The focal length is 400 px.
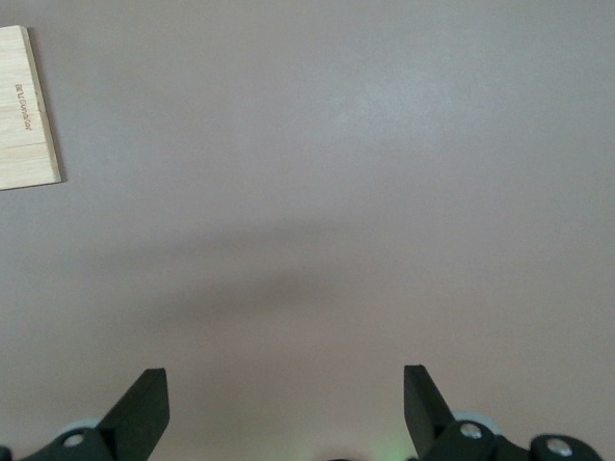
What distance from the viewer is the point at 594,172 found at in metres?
0.601

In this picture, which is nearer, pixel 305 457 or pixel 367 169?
pixel 367 169

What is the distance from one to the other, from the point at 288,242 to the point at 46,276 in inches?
16.69

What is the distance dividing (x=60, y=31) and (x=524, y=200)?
763 millimetres

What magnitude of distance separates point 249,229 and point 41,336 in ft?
1.402

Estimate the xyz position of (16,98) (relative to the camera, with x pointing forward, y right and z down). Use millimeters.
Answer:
(623, -452, -206)

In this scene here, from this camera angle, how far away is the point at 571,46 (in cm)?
57.2

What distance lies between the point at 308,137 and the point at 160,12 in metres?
0.290

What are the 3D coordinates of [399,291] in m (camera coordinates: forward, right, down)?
(0.656, 0.151, 0.099)

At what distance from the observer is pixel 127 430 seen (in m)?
0.119

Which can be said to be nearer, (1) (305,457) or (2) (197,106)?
(2) (197,106)

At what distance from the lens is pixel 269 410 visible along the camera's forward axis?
71.2cm

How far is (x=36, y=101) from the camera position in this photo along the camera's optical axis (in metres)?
0.624

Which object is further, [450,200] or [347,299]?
[347,299]

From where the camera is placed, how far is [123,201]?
659mm

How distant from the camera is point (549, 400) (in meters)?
0.673

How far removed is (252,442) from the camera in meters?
0.726

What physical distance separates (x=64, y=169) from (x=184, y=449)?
0.534 metres

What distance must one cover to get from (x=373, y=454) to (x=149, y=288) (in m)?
0.490

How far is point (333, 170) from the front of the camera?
0.628 m

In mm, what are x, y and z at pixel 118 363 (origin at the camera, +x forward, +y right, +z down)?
(715, -333, 236)
